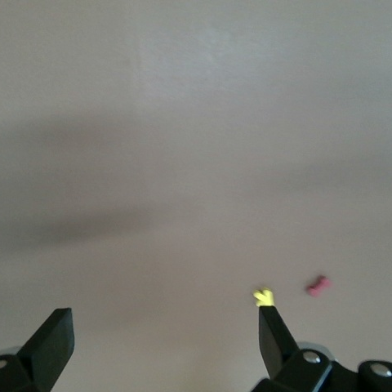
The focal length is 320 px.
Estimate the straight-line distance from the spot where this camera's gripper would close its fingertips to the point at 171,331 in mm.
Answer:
302

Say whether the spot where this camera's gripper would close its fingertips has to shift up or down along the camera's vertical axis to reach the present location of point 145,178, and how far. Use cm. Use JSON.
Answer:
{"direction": "up", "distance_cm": 8.1}

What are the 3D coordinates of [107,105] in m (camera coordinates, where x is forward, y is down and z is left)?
(0.332, -0.096, 0.094)

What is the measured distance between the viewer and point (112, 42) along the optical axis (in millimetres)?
315

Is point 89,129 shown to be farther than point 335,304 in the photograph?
No

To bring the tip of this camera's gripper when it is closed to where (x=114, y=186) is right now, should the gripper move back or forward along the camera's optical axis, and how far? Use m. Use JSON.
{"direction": "forward", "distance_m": 0.196}

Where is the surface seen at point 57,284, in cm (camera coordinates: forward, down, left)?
(38.2, 10.9, 17.1)

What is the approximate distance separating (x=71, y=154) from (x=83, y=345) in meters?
0.258

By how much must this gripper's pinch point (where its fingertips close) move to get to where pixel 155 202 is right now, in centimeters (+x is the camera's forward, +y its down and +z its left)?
(21.1, -5.2, 3.3)

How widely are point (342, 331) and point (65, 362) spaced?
1.587 feet

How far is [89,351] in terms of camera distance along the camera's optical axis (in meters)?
0.421

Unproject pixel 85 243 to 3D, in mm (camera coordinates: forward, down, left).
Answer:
(373, 56, 132)

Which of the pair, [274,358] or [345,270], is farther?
[345,270]

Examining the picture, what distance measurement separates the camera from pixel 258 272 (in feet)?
1.420

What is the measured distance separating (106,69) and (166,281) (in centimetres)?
26.2

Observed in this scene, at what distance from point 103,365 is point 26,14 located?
43.3cm

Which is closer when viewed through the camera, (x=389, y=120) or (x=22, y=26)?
(x=22, y=26)

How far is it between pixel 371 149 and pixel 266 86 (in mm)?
166

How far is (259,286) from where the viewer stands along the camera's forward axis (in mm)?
440

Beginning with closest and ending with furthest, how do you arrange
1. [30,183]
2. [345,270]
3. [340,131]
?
[30,183], [340,131], [345,270]

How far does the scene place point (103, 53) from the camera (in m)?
0.316

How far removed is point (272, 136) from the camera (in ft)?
1.237

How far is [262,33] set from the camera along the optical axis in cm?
33.9

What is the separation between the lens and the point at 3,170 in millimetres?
331

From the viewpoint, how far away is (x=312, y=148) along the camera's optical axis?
0.391 meters

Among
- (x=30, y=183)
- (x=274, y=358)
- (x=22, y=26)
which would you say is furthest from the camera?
(x=30, y=183)

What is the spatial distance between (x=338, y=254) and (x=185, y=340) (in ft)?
0.817
